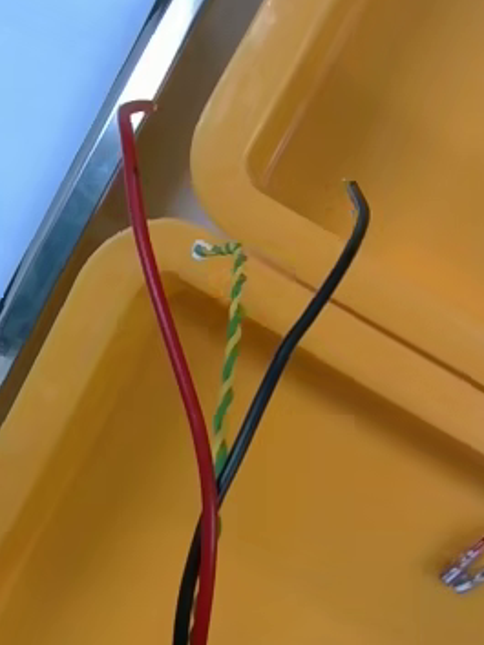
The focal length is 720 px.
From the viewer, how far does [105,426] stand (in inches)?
10.73

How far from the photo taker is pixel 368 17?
265 mm

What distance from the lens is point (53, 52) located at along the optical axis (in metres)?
0.27

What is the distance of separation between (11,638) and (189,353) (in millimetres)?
139

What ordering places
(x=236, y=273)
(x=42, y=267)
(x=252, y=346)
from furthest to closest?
(x=252, y=346)
(x=42, y=267)
(x=236, y=273)

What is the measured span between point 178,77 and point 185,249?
94mm

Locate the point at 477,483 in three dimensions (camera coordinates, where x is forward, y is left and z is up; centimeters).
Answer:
(27.3, -8.9, -6.1)

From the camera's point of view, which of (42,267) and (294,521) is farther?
(294,521)

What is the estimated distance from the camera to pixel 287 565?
0.902 feet

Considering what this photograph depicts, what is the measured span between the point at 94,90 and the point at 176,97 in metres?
0.03

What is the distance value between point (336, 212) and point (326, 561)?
0.432ft

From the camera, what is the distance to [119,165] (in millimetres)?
240

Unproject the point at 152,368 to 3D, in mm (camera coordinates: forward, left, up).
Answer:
(272, 34, -18)

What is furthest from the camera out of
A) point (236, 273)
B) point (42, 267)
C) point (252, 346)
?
point (252, 346)

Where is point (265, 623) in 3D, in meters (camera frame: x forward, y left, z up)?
(0.276, -0.010, -0.120)

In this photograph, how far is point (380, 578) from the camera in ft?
0.90

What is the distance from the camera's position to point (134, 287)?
0.21 meters

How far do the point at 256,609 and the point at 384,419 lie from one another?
0.09 m

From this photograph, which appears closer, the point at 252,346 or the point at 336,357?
the point at 336,357

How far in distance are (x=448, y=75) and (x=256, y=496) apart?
16.5 centimetres

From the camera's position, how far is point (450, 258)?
26.9cm

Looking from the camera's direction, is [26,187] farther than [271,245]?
Yes

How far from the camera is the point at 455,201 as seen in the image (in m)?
0.27
